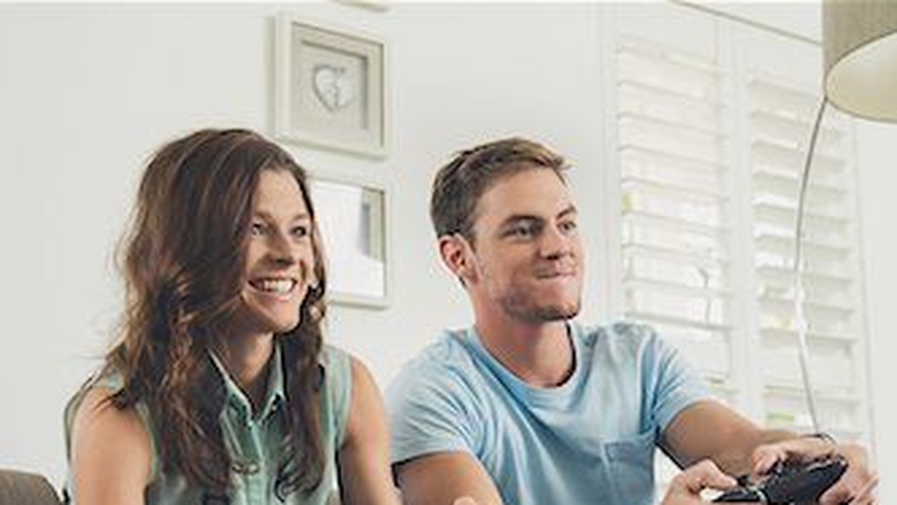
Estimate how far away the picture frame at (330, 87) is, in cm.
300.4
